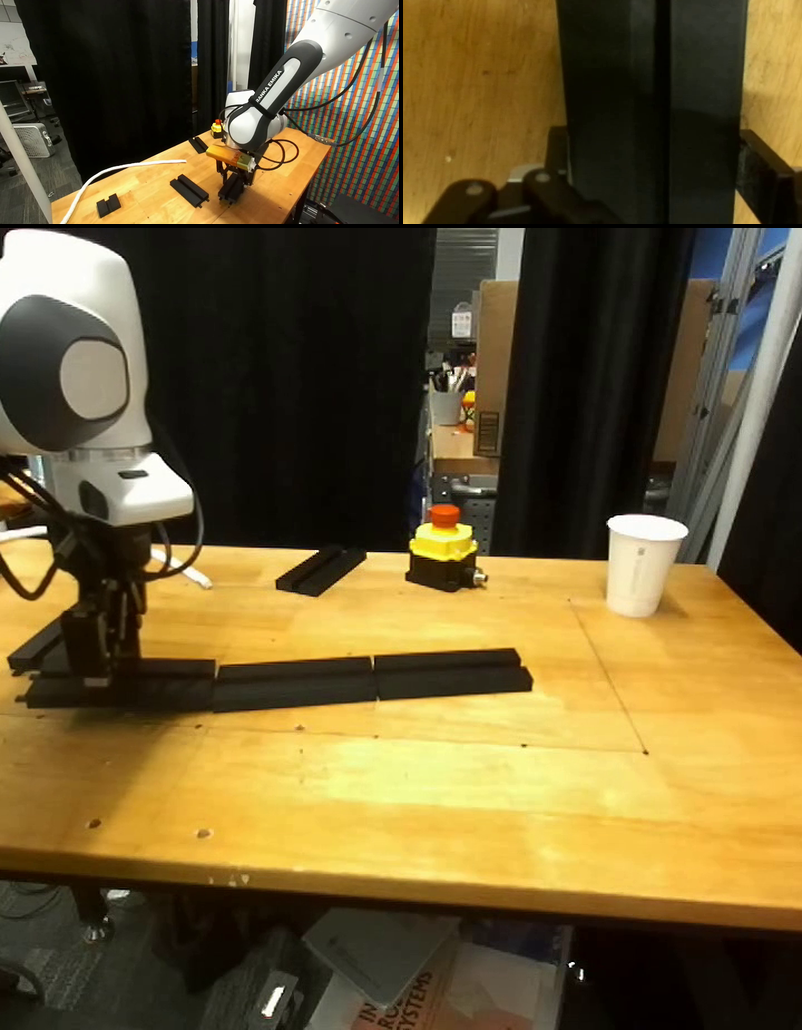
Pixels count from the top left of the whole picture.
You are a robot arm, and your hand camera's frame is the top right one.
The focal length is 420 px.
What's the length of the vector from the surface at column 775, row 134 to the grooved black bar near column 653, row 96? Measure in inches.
2.8
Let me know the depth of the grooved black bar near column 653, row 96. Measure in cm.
15.5
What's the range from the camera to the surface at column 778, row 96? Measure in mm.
188
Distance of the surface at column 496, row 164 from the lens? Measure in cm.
19.0
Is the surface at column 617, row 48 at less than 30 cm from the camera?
Yes
